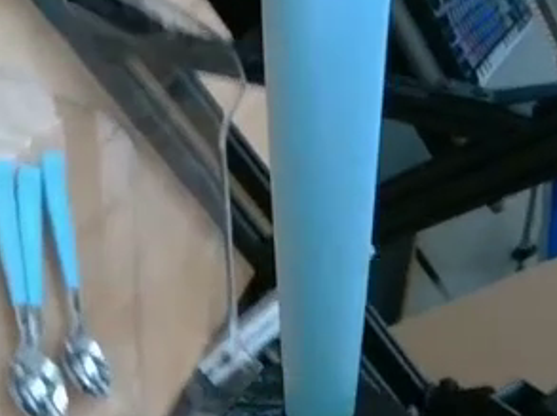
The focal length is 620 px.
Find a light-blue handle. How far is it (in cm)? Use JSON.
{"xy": [52, 160], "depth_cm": 39.2}
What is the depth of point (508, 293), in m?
1.92
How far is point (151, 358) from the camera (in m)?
0.42
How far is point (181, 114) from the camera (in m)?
0.46
